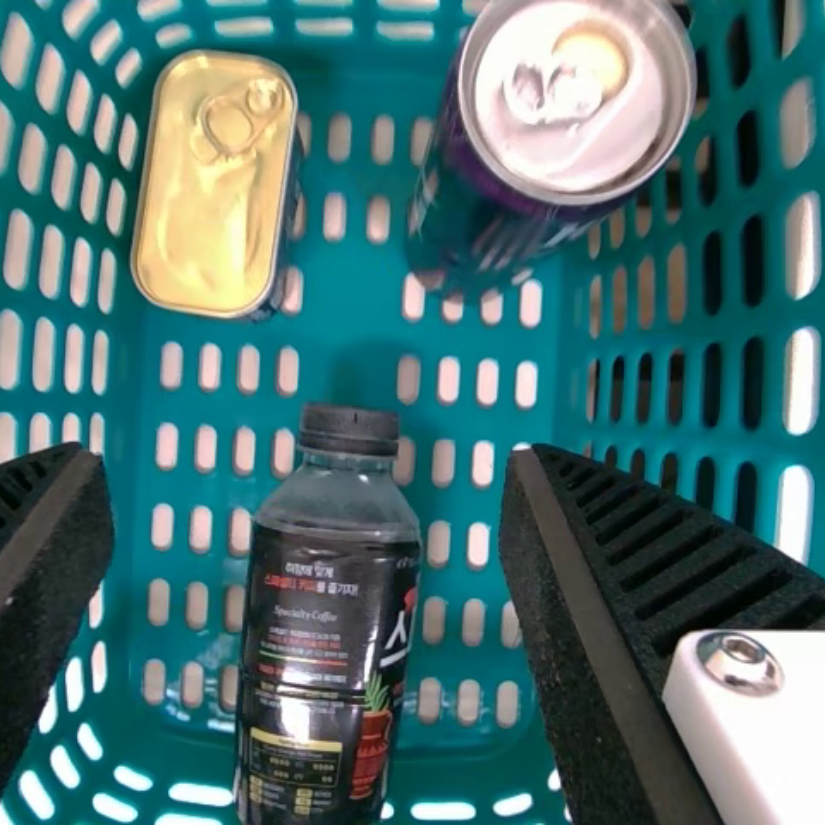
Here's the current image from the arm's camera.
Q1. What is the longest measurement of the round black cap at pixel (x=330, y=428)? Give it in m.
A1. 0.038 m

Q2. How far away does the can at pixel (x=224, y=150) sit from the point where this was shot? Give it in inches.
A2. 10.3 in

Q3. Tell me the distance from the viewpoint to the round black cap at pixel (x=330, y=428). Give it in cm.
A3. 25.4 cm

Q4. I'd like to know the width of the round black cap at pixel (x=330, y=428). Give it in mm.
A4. 17 mm

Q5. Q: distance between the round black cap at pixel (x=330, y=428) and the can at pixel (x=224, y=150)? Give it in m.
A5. 0.117 m

